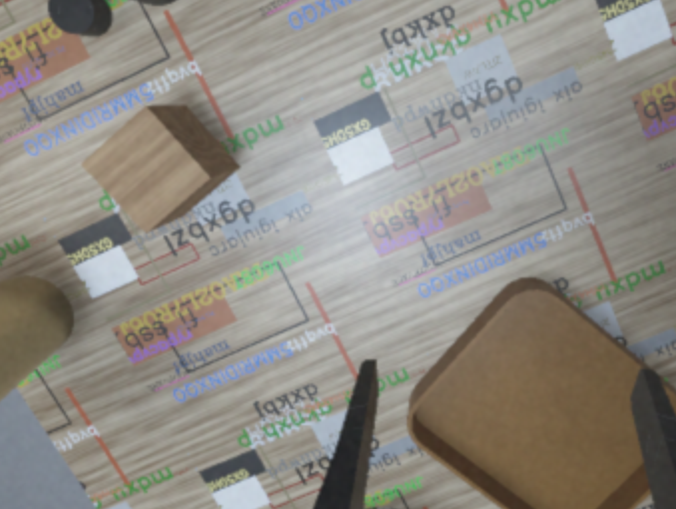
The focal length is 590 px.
**Depth check: which is nearer the camera, the spot at pixel (565, 330) or the spot at pixel (6, 450)?**
spot at pixel (565, 330)

**How far away does the tray seen at (541, 416) sit from the point where this was shot in millimeters? Leave out the unit.**
363

**Determine the distance from the tray seen at (541, 416) to the cube seen at (160, 164). [millimeters] Leave out the unit.**
267

**Can you tell how far the cube seen at (160, 164) is from the camera in millimeters? Leave out the unit.**
317

**depth from camera for the spot at pixel (238, 338)
[millimeters] Leave out the unit.**
388

**For this image, determine the depth of the spot at pixel (142, 162). [millimeters] Leave out the unit.**
319

**If I'm looking through this camera, how far away is the spot at pixel (32, 56) in millimeters? Leave out the unit.**
363

**Roughly how far is the spot at pixel (148, 382) from the spot at pixel (32, 56) in the actual scene in millimeters? Leave out the unit.**
203

